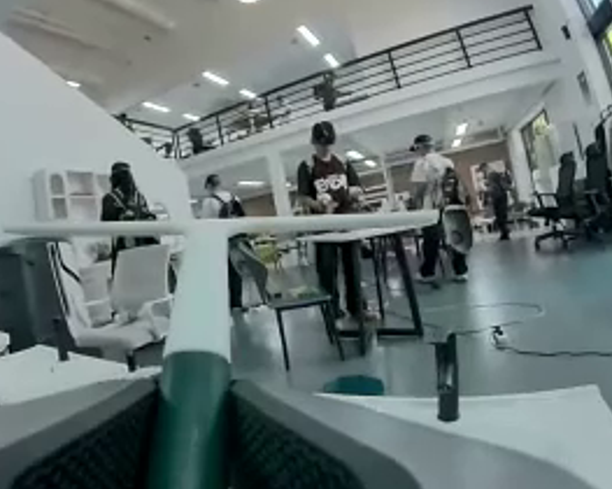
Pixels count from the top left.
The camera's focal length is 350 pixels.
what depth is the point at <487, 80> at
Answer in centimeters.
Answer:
521.7 cm.
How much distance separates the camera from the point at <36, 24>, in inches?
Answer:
181.0 in.
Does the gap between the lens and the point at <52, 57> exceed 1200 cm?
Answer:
No.
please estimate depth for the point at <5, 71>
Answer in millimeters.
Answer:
2483 mm.
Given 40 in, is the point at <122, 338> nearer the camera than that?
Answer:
No.
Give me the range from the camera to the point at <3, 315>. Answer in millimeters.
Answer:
1713 mm.
